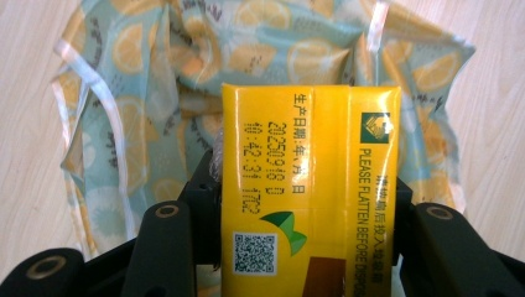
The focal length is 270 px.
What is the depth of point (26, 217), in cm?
21.8
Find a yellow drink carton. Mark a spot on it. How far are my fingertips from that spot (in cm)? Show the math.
Where the fingertips would meet: pixel (285, 166), depth ≈ 11.4 cm
Yellow drink carton: pixel (310, 186), depth ≈ 6.9 cm
Ahead = object depth - fingertip depth = 6.9 - 11.4 = -4.5 cm
Right of the fingertips ≈ 0.3 cm
Down from the fingertips ≈ 0.2 cm
Distance = √(ahead² + right² + down²) = √((-4.5)² + 0.3² + 0.2²) = 4.5 cm
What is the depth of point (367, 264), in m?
0.07
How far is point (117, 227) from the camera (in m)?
0.16
